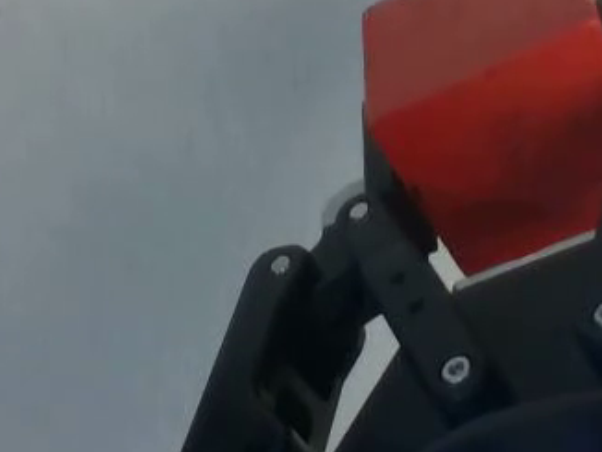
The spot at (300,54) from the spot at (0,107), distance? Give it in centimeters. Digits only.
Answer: 10.8
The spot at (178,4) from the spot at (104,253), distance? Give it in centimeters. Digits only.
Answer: 11.2
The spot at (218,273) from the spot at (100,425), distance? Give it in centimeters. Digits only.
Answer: 10.4
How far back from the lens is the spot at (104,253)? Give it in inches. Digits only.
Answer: 17.3
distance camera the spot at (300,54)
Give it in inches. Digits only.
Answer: 15.0
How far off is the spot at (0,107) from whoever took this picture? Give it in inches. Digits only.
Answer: 15.9
